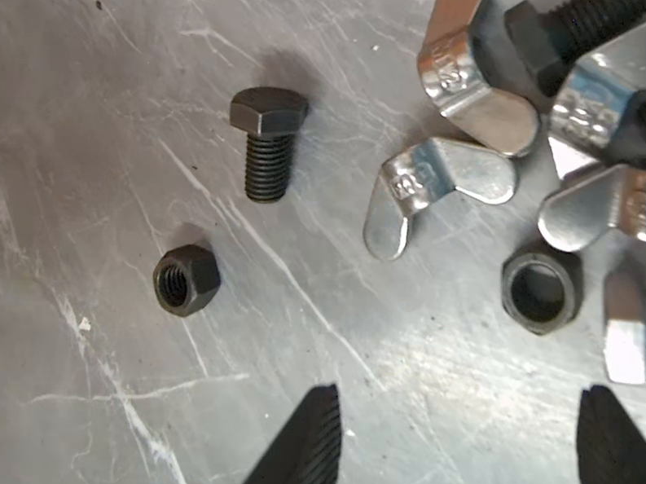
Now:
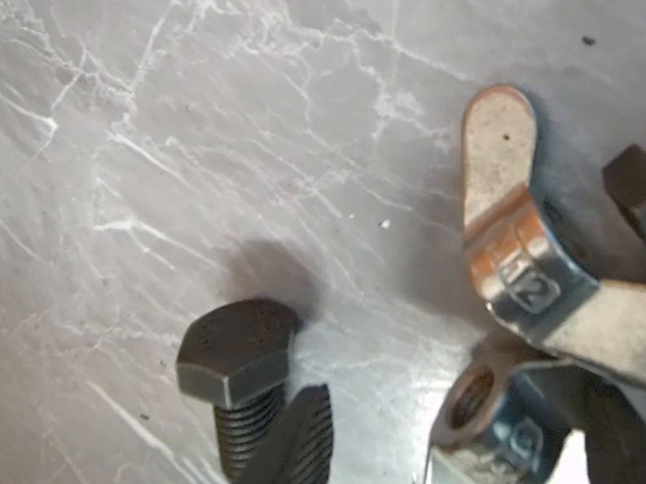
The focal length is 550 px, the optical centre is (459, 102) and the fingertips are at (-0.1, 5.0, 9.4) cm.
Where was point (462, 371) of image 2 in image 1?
[404, 144]
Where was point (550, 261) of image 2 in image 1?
[466, 68]
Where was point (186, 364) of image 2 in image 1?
[234, 106]
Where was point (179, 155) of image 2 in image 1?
out of view
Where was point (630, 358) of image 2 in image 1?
[498, 136]
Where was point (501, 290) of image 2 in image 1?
[434, 79]
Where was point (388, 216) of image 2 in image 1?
[378, 42]
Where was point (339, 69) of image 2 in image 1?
out of view
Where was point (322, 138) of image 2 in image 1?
out of view
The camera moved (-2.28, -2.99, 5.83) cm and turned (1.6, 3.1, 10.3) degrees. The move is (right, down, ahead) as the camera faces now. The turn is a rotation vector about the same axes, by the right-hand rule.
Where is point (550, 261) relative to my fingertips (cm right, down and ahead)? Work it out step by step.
In image 1: (466, 68)
Lens distortion: small
Corrected for the turn = (466, 68) rotated by (-1.6, -3.1, -10.3) degrees = (432, 85)
Parallax in y = 85 − 261 = -176 px
Pixels from centre = 85 − 102 = -17 px
Depth = (focal length × move down − pixels from centre × move ahead) / parallax = (550 × (-2.99) − (-17) × 5.83) / (-176) = (-1644.5 − (-99.11)) / (-176) = -1545.39 / (-176) = 8.8 cm
Right of the camera = (x − centre x) × depth / focal length = (550 − 459) × 8.8 / 550 = 1.5 cm
Down from the camera = (y − centre y) × depth / focal length = (261 − 102) × 8.8 / 550 = 2.5 cm
From the fingertips = (right, down, depth) − fingertips = (1.5, 2.5, 8.8) − (-0.1, 5.0, 9.4) = (1.6, -2.5, -0.6) cm
Between the fingers? no
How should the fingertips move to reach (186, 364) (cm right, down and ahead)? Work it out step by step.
In image 1: (234, 106)
Lens distortion: small
Corrected for the turn = (234, 106) rotated by (-1.6, -3.1, -10.3) degrees = (204, 165)
Parallax in y = 165 − 364 = -199 px
Pixels from centre = 165 − 102 = 63 px
Depth = (focal length × move down − pixels from centre × move ahead) / parallax = (550 × (-2.99) − 63 × 5.83) / (-199) = (-1644.5 − 367.29) / (-199) = -2011.79 / (-199) = 10.1 cm
Right of the camera ≈ -5.0 cm
Down from the camera ≈ 4.5 cm
From the fingertips = (right, down, depth) − fingertips = (-5.0, 4.5, 10.1) − (-0.1, 5.0, 9.4) = (-4.9, -0.5, 0.7) cm
Between the fingers? maybe
